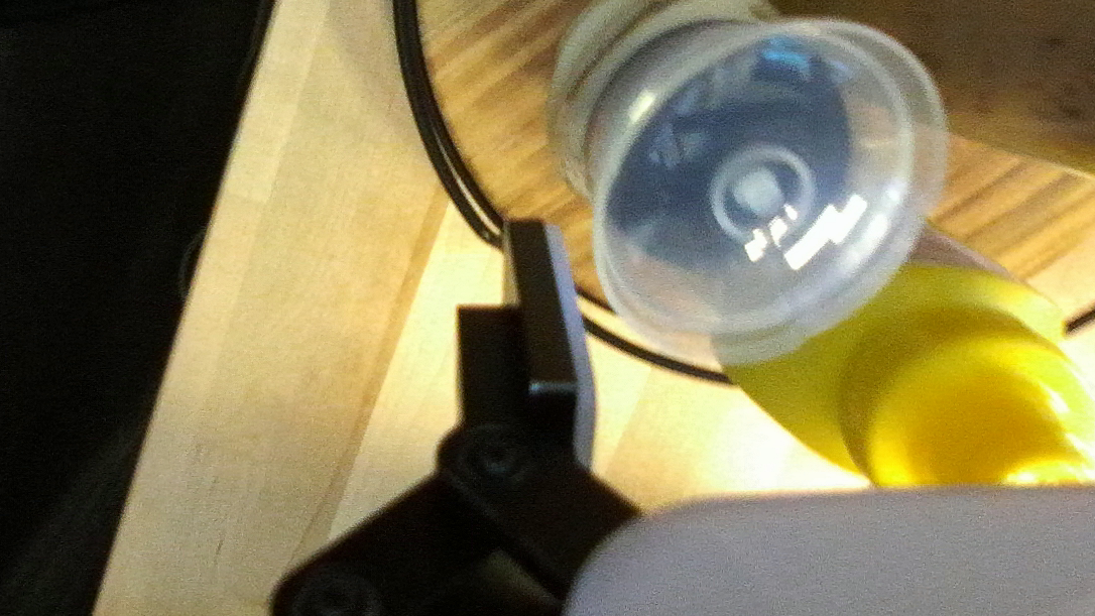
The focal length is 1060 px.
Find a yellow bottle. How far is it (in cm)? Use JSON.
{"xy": [935, 395], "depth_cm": 18.3}
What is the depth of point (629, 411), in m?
0.368
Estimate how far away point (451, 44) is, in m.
0.311
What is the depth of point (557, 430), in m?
0.111
